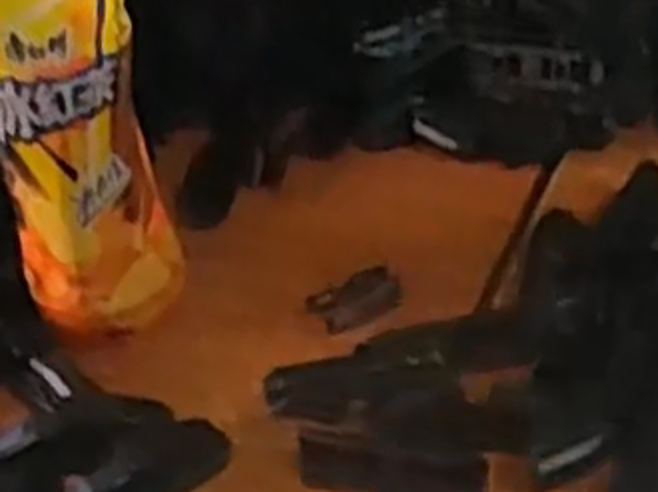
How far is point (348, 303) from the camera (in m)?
0.572
